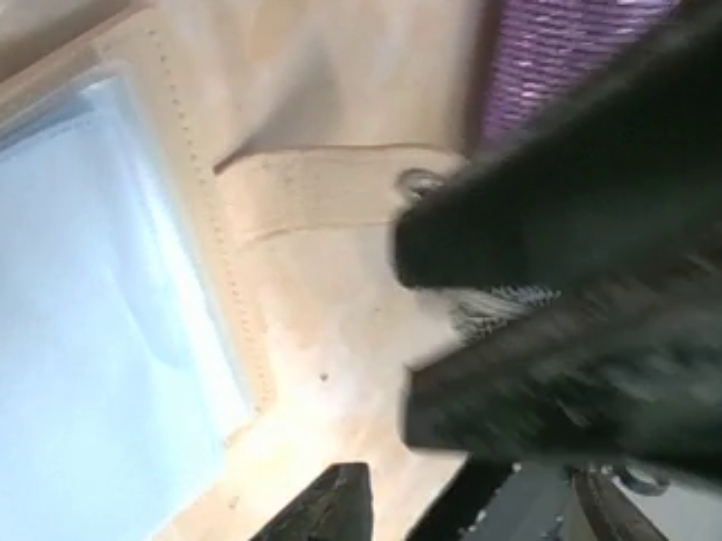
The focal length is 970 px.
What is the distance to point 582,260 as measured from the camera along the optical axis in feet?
0.418

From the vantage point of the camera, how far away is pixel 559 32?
0.236 meters

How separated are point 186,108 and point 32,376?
58mm

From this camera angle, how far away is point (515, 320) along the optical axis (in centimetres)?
10.7

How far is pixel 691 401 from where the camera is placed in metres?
0.108

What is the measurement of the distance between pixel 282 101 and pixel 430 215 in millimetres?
96

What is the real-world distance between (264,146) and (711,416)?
12.6 centimetres

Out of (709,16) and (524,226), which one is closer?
(709,16)

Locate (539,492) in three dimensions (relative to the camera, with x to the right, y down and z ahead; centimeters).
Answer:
(7.8, 9.7, 40.8)

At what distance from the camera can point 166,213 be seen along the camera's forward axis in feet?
0.617

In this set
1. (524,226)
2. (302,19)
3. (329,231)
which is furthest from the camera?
(329,231)

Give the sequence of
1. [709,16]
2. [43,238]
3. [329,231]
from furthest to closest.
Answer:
1. [329,231]
2. [43,238]
3. [709,16]

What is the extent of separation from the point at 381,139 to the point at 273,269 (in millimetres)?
43

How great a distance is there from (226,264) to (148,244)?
34 millimetres

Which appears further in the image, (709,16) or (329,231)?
(329,231)

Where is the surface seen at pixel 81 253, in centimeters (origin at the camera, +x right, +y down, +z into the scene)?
(-4.7, -0.2, 17.1)

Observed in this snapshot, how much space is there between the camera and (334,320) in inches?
9.99

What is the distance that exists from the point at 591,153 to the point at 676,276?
0.079 ft

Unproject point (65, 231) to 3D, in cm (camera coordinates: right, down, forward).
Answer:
(-4.8, -0.6, 16.8)

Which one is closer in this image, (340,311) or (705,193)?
(705,193)

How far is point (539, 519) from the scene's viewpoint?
1.373ft

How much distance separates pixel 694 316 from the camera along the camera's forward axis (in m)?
0.094

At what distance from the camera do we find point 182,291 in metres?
0.201
